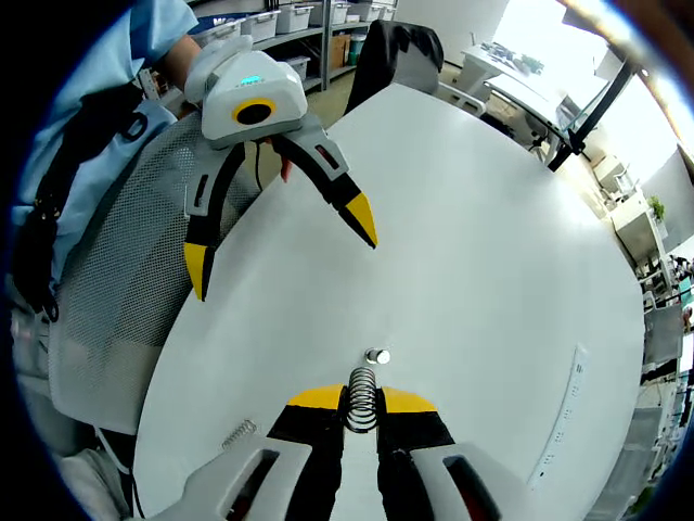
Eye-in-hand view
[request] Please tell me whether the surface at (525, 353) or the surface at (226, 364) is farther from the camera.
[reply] The surface at (525, 353).
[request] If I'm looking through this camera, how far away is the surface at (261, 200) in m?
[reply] ~0.279m.
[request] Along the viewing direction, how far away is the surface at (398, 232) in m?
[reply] ~0.280m.
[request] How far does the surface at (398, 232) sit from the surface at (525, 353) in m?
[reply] ~0.245m.
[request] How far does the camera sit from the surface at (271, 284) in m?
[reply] ~0.245m.
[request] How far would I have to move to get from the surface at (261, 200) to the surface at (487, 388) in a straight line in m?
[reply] ~0.380m.
